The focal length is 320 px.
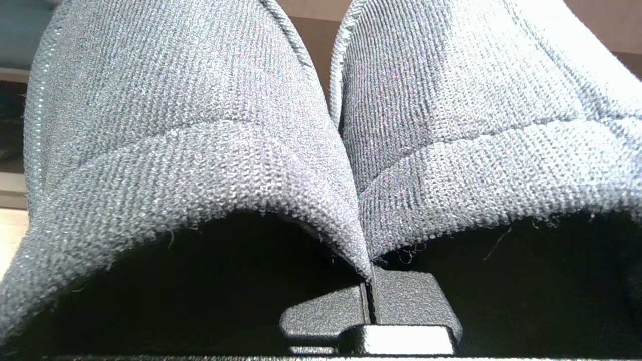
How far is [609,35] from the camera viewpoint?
22.98 inches
